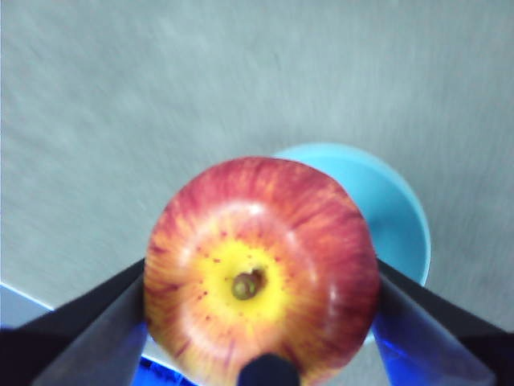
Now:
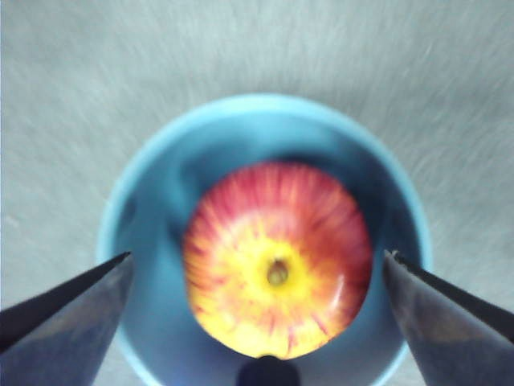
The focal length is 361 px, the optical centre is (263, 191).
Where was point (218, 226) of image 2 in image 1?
moved
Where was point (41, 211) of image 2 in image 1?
[161, 204]
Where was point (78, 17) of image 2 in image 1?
[212, 91]
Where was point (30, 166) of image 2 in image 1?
[161, 174]
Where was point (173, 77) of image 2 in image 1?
[264, 135]
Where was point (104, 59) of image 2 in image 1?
[223, 117]
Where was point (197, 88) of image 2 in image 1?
[279, 143]
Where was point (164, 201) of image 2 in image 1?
hidden
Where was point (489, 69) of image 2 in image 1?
[470, 162]
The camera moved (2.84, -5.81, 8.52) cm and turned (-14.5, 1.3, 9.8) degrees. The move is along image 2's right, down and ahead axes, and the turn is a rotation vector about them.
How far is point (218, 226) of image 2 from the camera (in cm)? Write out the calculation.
Match in image 1: it moved, so can't triangulate
Depth by eye ≈ 12.4 cm
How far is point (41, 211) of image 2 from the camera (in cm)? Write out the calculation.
Match in image 1: (161, 204)
Lens distortion: small
With the camera's turn undone = (161, 204) rotated by (14.5, -1.3, -9.8) degrees = (146, 130)
Parallax in x = 146 − 41 = 105 px
Pixels from centre = 146 − 263 = -117 px
Depth = (focal length × move right − pixels from centre × move ahead) / parallax = (361 × 2.84 − (-117) × 8.52) / 105 = (1025.24 − (-996.84)) / 105 = 2022.08 / 105 = 19.3 cm
